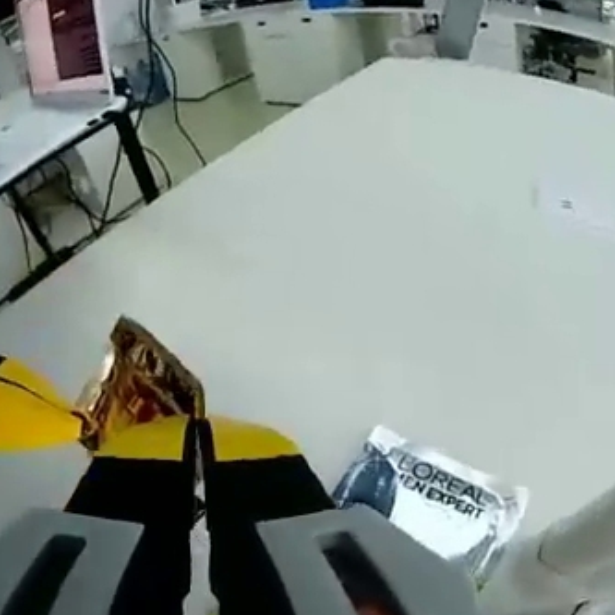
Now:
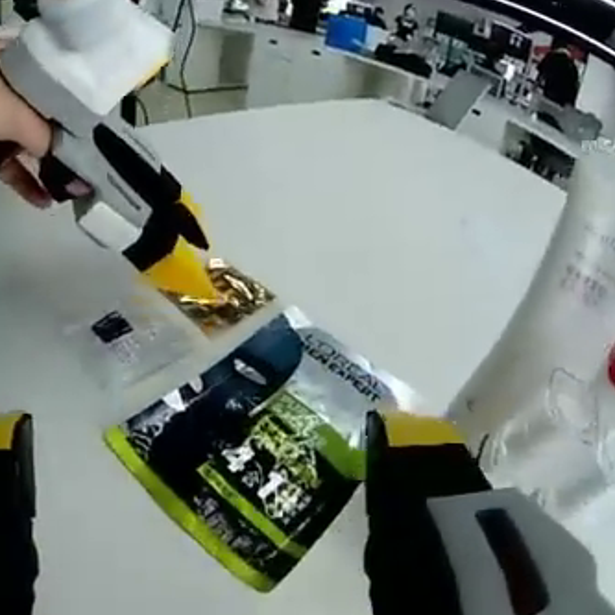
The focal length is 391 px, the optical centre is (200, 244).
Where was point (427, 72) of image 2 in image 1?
[419, 1]
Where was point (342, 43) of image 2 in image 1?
[328, 1]
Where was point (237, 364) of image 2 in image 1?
hidden
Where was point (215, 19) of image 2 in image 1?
[196, 20]
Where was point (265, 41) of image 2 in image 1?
[252, 25]
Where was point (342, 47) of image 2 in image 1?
[329, 5]
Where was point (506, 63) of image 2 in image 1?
out of view
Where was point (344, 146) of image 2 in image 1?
[379, 141]
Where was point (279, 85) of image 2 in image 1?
[283, 63]
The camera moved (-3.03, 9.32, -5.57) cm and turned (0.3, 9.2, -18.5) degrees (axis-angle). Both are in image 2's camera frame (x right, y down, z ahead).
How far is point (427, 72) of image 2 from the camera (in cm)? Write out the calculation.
Same point in image 1: (419, 1)
Lens distortion: too large to triangulate
Depth by eye ≈ 198.7 cm
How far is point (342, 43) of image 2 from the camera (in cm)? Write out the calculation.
Same point in image 1: (328, 1)
Lens distortion: too large to triangulate
Depth by eye ≈ 237.7 cm
